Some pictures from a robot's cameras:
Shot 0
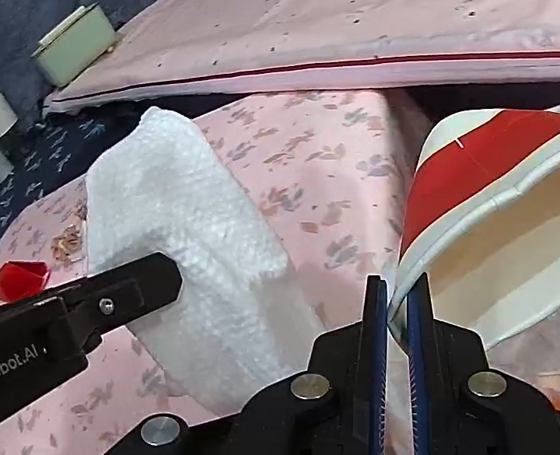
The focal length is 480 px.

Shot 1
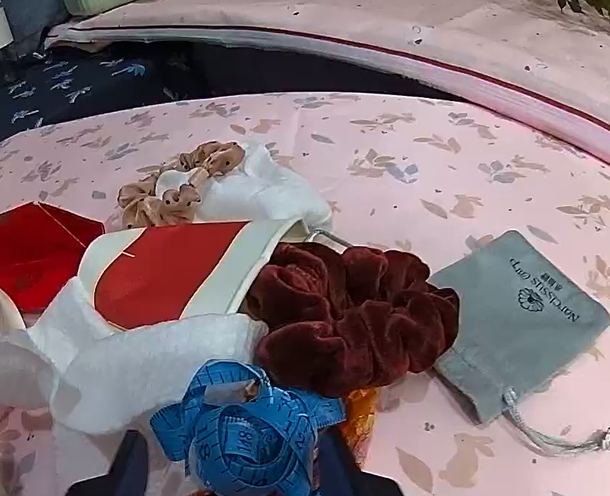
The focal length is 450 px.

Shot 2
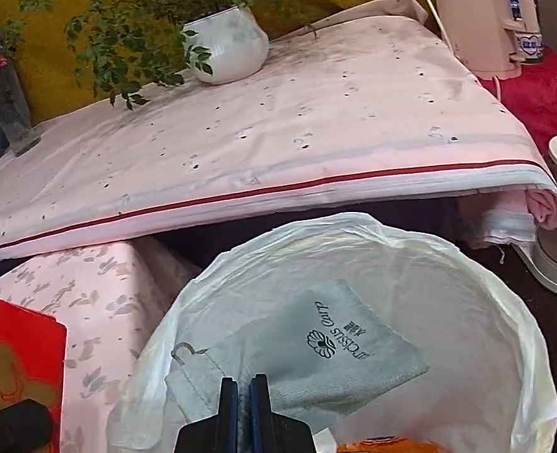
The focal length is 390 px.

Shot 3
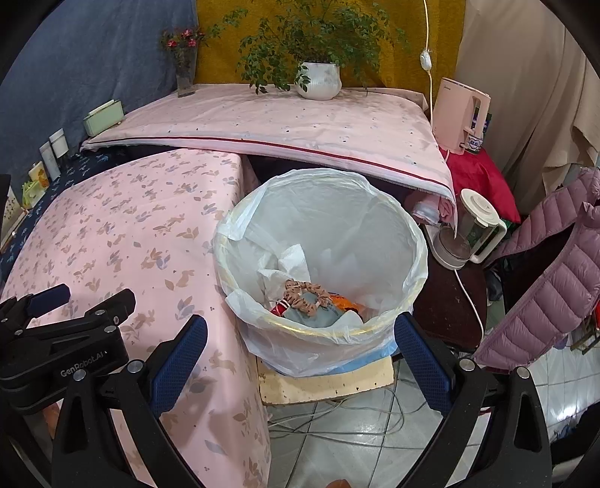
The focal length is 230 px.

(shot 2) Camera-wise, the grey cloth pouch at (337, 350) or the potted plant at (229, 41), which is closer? grey cloth pouch
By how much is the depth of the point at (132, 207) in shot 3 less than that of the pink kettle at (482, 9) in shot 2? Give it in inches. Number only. 7.4
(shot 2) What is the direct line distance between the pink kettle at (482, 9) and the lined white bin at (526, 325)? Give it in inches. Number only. 22.8
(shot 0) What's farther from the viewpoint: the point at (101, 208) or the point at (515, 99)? point at (515, 99)
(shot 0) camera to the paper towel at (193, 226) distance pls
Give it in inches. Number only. 7.0
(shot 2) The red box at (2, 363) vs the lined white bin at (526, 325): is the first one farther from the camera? no
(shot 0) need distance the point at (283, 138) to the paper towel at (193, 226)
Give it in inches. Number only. 11.1
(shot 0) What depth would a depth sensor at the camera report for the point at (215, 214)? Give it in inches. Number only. 7.1
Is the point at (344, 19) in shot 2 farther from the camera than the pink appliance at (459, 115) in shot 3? yes
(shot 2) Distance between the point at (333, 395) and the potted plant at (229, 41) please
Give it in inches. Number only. 25.8
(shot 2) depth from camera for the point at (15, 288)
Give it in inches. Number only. 16.0
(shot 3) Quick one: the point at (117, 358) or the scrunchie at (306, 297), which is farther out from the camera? scrunchie at (306, 297)
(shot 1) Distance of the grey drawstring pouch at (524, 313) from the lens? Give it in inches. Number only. 7.7
